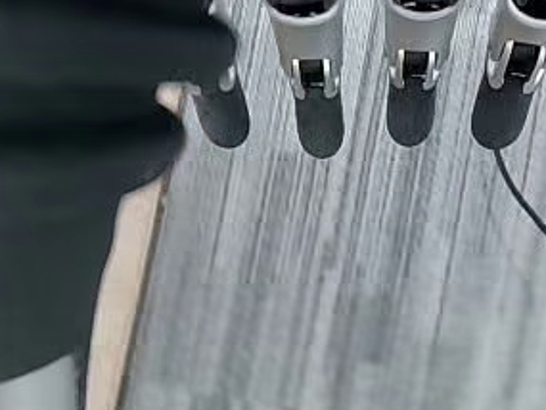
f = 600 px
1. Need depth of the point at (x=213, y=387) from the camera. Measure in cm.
65.6
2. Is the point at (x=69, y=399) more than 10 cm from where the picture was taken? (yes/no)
No
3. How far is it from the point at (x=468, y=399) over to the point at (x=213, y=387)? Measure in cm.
27.4
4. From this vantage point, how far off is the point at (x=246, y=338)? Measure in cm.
66.0
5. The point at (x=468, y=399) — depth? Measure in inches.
23.6
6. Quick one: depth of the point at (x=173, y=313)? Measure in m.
0.685
